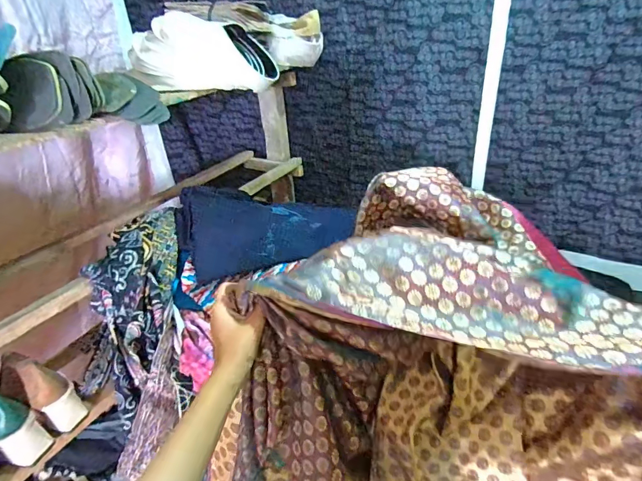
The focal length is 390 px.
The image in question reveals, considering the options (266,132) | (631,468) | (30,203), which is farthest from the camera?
(266,132)

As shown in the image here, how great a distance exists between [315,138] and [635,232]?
823 millimetres

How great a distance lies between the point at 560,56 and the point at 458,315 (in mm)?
694

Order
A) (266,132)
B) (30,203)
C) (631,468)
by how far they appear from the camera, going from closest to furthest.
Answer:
1. (631,468)
2. (30,203)
3. (266,132)

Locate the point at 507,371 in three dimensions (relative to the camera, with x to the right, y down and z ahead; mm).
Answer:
(240, 169, 504)

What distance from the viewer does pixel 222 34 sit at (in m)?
0.70

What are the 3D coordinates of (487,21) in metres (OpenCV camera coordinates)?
(0.347, -0.456, 0.843)

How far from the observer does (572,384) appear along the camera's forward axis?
0.46 meters

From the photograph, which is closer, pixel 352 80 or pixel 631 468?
pixel 631 468

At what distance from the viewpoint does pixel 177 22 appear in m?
0.72

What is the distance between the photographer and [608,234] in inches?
37.57

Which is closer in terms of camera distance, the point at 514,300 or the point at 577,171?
the point at 514,300

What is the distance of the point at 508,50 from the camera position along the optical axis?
0.85 m

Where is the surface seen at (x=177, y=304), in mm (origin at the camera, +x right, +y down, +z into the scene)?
(-224, 100, 609)

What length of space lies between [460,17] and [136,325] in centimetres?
86.8

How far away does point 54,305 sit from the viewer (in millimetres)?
575

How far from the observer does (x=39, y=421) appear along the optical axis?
57.5 cm

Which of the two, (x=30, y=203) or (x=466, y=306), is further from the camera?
(x=30, y=203)

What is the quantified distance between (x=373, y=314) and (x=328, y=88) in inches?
31.23

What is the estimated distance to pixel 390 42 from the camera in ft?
3.02

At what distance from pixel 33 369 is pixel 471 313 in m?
0.63

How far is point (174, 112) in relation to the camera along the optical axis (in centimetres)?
122.1

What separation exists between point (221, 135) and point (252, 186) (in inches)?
15.91
